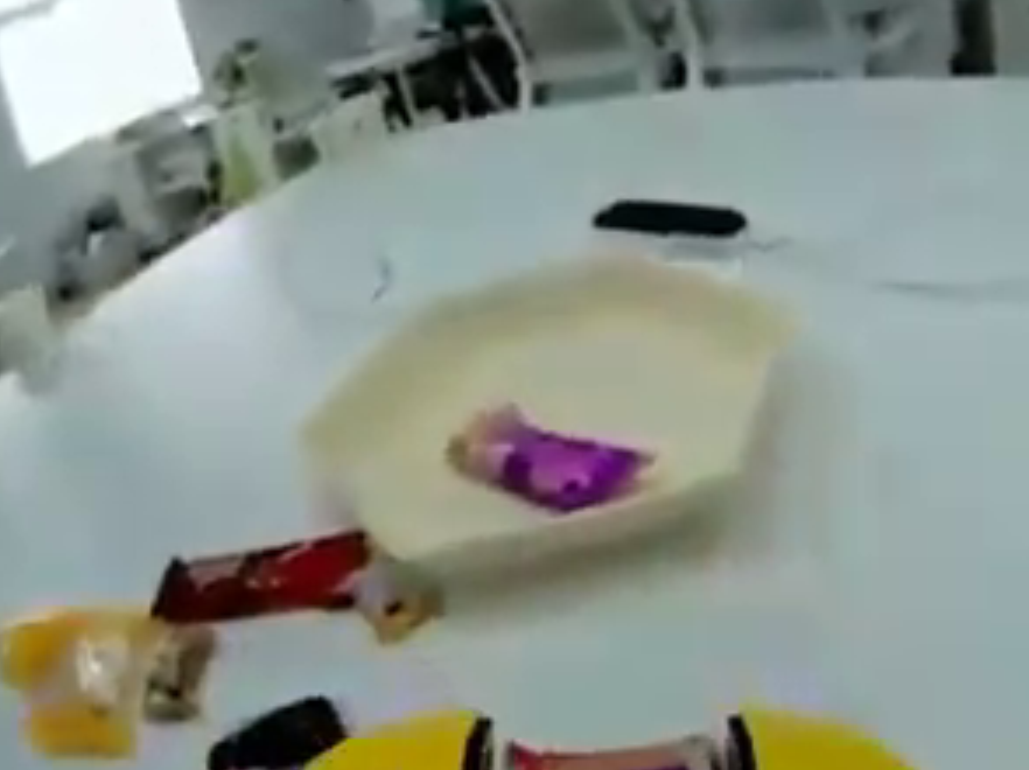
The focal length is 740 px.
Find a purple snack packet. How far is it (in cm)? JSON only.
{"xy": [565, 470], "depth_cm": 27.2}
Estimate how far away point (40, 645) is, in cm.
23.6
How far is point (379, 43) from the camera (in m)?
3.993
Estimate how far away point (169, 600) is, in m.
0.259
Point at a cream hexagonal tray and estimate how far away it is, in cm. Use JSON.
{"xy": [649, 355], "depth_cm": 35.6}
